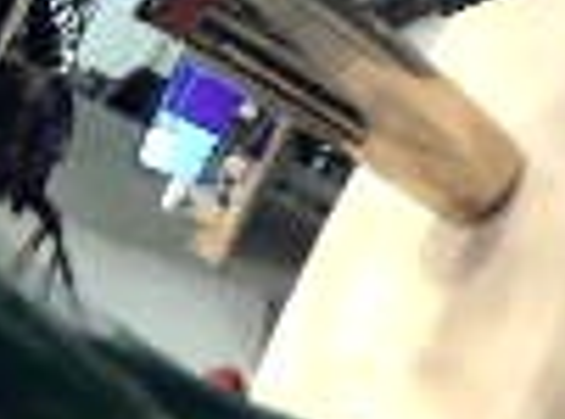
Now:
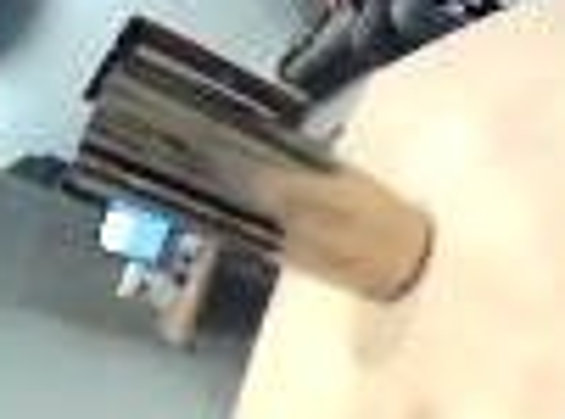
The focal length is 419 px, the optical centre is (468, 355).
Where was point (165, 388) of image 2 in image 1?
[200, 307]
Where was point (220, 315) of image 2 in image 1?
[260, 241]
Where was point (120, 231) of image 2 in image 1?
[161, 148]
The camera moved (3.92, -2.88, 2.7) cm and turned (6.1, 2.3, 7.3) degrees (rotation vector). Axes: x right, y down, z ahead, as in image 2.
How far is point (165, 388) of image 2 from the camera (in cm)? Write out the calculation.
Match in image 1: (200, 307)
Lens distortion: too large to triangulate
Depth by eye ≈ 230.3 cm
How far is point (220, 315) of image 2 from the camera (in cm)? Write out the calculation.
Match in image 1: (260, 241)
Lens distortion: too large to triangulate
Depth by eye ≈ 279.3 cm
